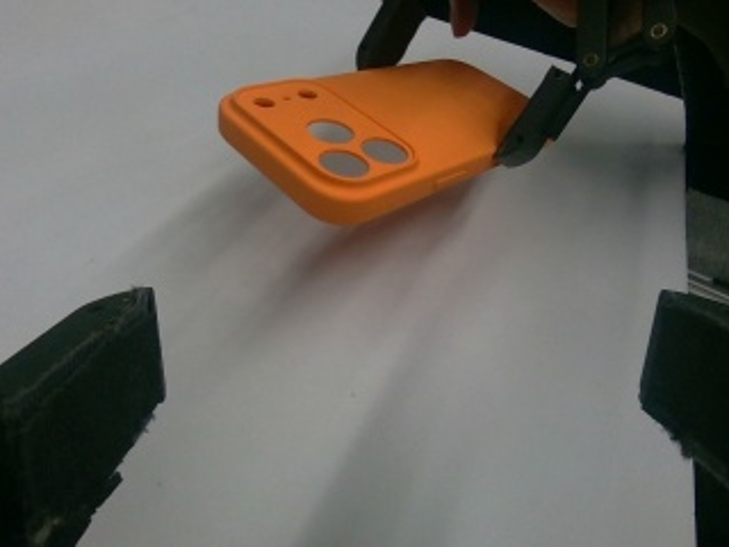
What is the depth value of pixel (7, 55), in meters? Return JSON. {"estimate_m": 0.304}
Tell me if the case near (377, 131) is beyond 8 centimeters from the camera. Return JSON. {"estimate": true}
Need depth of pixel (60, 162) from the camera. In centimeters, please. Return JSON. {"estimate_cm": 24.8}
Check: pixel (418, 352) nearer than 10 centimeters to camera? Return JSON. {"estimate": false}
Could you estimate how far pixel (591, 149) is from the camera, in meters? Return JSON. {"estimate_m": 0.349}
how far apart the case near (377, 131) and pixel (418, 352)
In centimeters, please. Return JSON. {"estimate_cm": 9.2}
